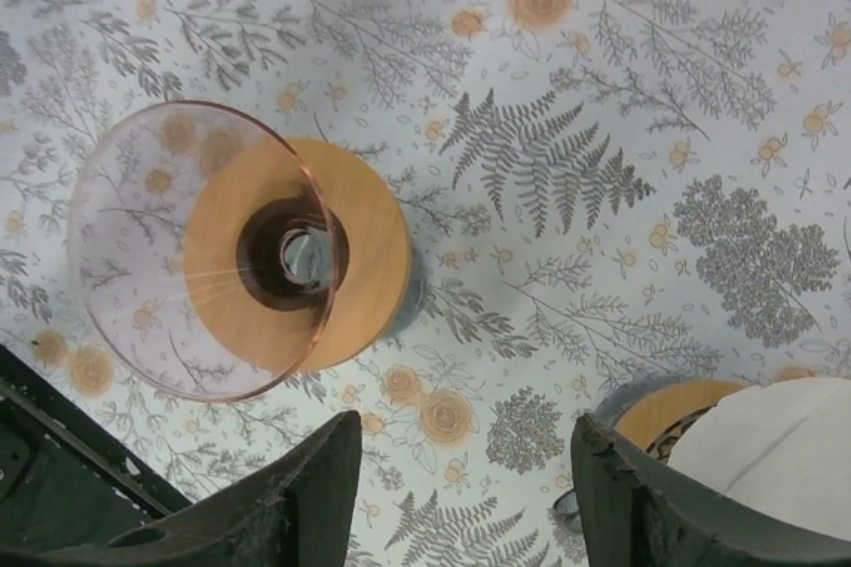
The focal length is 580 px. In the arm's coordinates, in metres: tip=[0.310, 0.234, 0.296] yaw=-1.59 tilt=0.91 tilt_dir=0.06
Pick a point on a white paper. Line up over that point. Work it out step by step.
White paper: at (787, 446)
Where the gripper would land: (508, 390)
Offset right in the image ≈ 0.126 m
Offset up in the image ≈ -0.020 m
Image right, in the arm's axes = (cos(yaw), sin(yaw)) = (cos(-1.59), sin(-1.59)) = (-0.019, -1.000)
Image up, in the arm's axes = (-sin(yaw), cos(yaw)) = (1.000, -0.019)
Move = offset right × image right + offset up × image up = 0.126 × (-0.019, -1.000) + (-0.020) × (1.000, -0.019) = (-0.022, -0.126) m
Goal = tip + move = (0.310, 0.234) + (-0.022, -0.126) = (0.288, 0.108) m
Distance to move = √((-0.022)² + (-0.126)²) = 0.128 m
Lined up before moving (within 0.02 m)? 0.128 ≥ 0.02, so no
